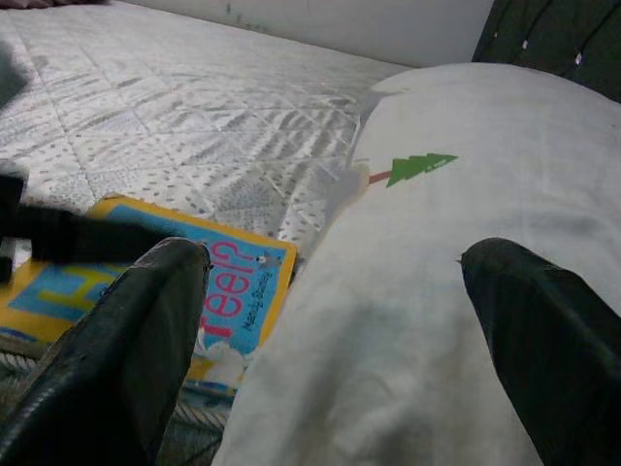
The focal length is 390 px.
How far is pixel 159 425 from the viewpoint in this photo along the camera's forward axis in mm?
72

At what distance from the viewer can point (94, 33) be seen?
3.087 ft

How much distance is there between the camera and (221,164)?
0.496 metres

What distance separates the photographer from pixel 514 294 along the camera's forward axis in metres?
0.080

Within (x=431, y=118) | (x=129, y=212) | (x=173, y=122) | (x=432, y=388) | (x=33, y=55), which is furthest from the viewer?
(x=33, y=55)

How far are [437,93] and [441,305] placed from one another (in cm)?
25.3

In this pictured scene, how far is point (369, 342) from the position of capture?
0.188 metres

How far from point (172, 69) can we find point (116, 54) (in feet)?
0.423

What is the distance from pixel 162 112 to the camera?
605mm

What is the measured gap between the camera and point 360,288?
19.8 cm

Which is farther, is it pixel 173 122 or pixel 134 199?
pixel 173 122

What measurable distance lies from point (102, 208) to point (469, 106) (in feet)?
1.077

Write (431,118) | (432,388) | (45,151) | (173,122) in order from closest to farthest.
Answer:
(432,388) < (431,118) < (45,151) < (173,122)

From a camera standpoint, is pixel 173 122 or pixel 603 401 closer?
pixel 603 401

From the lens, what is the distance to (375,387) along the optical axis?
0.182m

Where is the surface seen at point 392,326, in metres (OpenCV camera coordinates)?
(0.038, 0.046, 0.186)

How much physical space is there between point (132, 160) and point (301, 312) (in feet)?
1.134

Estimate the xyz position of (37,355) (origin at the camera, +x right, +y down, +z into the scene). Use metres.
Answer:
(-0.167, 0.077, 0.243)

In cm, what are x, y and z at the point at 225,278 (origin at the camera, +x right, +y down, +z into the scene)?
(-7.0, 4.1, 32.8)

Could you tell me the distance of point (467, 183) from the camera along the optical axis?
230 mm

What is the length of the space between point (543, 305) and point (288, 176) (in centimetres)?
45.1

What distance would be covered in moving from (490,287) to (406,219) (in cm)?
13.3

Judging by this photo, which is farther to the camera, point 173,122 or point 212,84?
point 212,84
